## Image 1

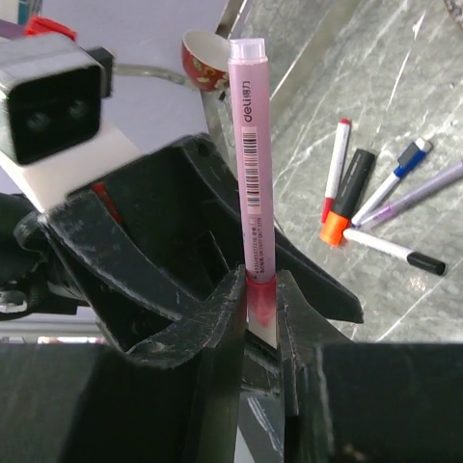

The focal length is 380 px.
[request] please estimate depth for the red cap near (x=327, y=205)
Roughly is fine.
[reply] That's 433 mm.
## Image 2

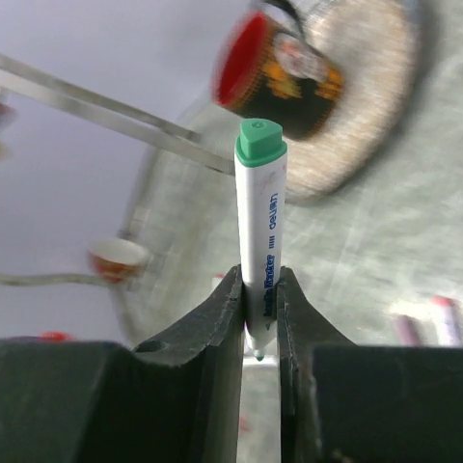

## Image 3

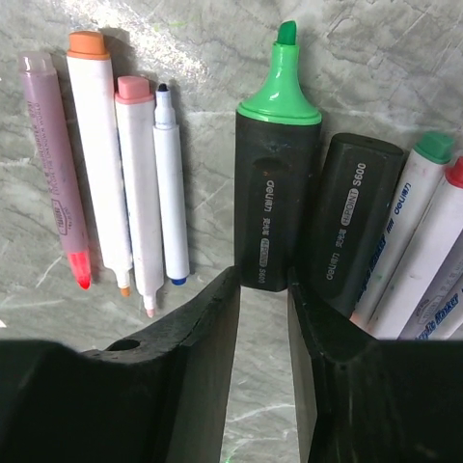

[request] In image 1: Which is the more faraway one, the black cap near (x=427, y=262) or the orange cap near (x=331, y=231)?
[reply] It's the orange cap.
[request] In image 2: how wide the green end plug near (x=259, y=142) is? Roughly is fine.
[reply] Somewhere near 12 mm.
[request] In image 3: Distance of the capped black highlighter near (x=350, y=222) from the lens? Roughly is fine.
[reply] Somewhere near 133 mm.
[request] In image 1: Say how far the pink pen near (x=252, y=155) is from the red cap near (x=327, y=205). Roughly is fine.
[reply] About 324 mm.
